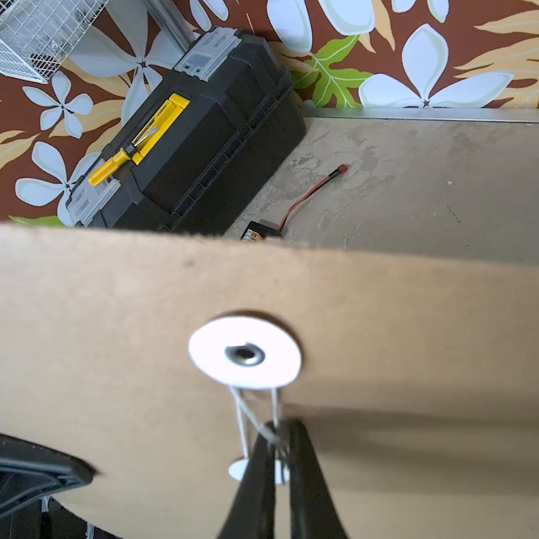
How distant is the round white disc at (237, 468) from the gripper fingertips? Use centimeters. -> approx. 2.4 cm
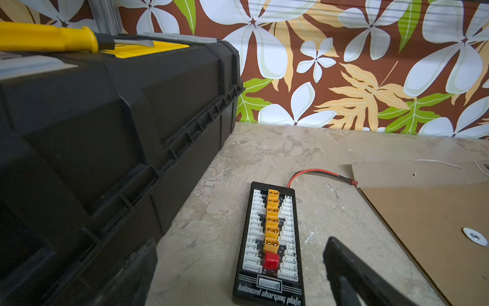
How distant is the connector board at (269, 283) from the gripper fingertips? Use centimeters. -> approx. 10.3 cm
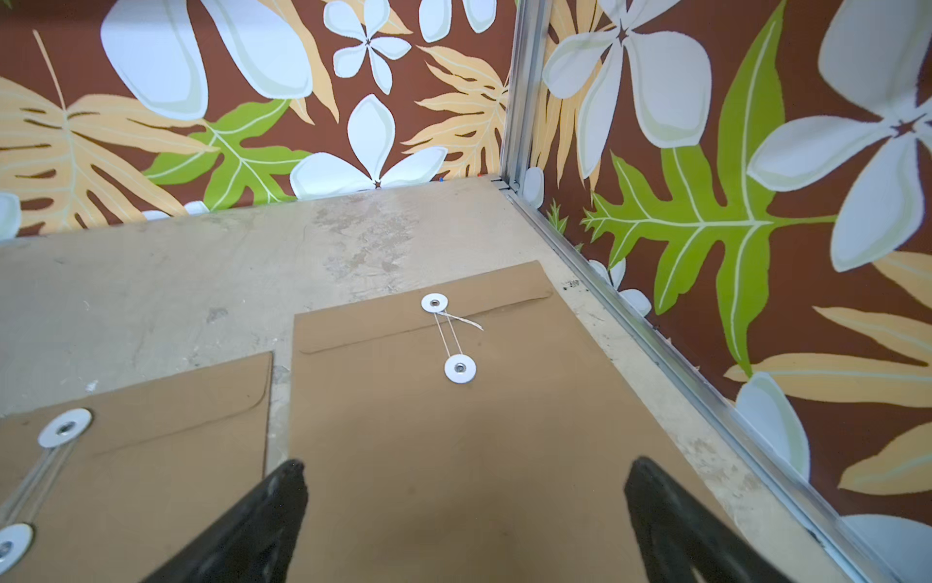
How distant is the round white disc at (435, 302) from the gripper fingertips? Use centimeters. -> approx. 21.7 cm
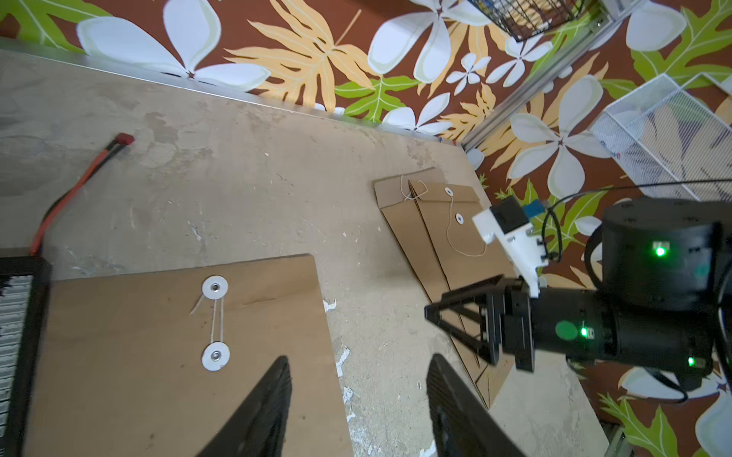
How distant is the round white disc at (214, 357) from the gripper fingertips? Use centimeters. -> approx. 22.7 cm
